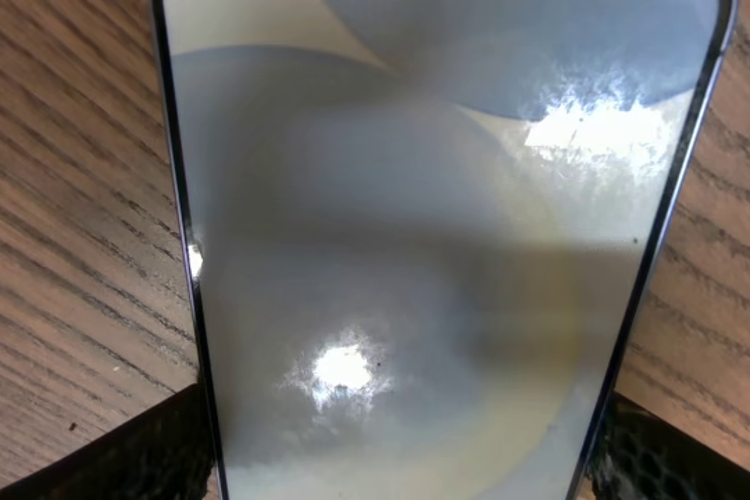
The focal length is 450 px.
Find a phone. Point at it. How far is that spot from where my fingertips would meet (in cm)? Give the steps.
Where the fingertips would meet: at (402, 410), depth ≈ 9.5 cm
Phone: at (431, 146), depth ≈ 7.1 cm
Forward = object depth - fingertip depth = 7.1 - 9.5 = -2.4 cm
Right of the fingertips ≈ 0.5 cm
Down from the fingertips ≈ -5.0 cm
Total distance = √(forward² + right² + down²) = √((-2.4)² + 0.5² + (-5.0)²) = 5.6 cm
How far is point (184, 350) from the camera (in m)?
0.091
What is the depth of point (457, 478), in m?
0.096
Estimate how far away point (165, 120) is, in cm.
7.2
